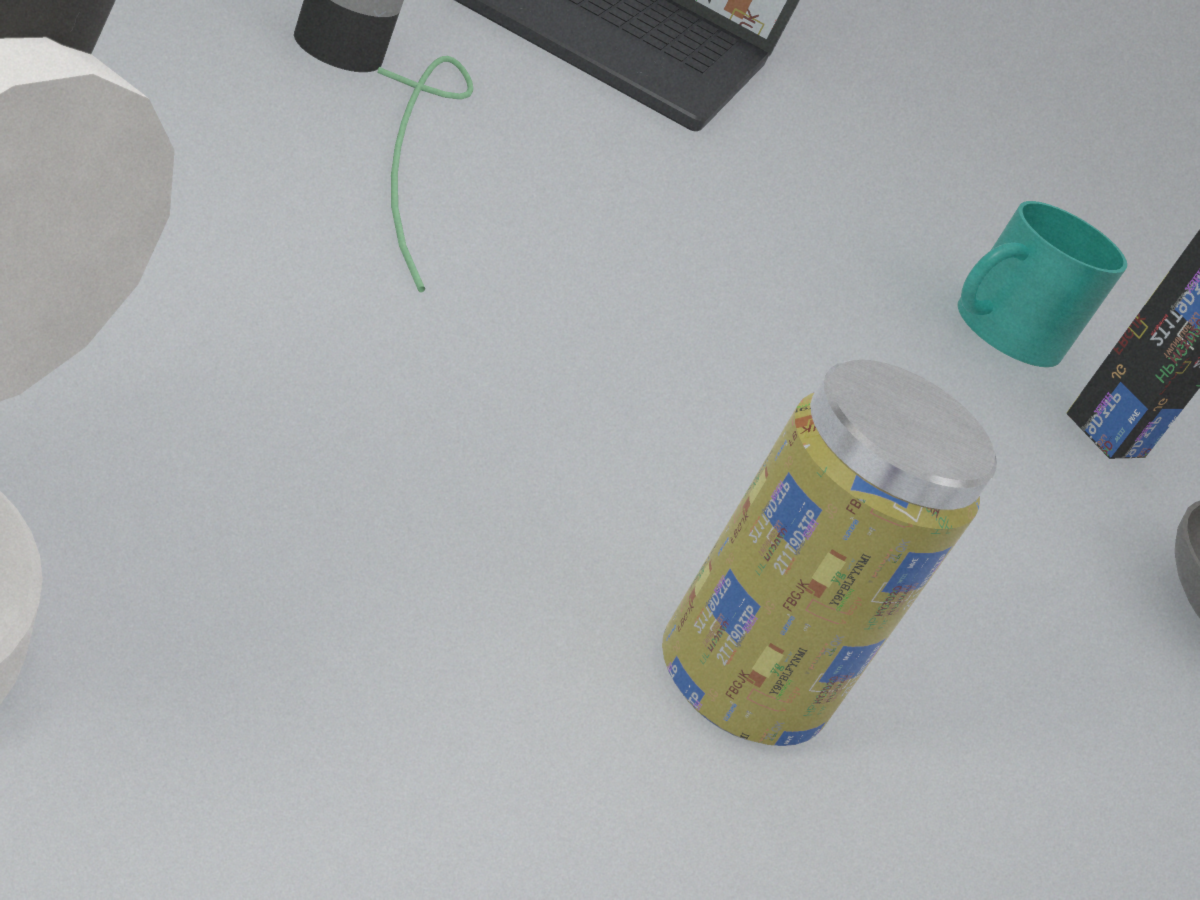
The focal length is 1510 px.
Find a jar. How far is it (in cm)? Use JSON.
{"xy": [827, 551], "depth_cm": 57.1}
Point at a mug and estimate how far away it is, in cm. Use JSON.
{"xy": [1040, 284], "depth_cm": 100.5}
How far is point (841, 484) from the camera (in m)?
0.56
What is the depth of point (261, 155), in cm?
84.9
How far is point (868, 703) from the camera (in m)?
0.69
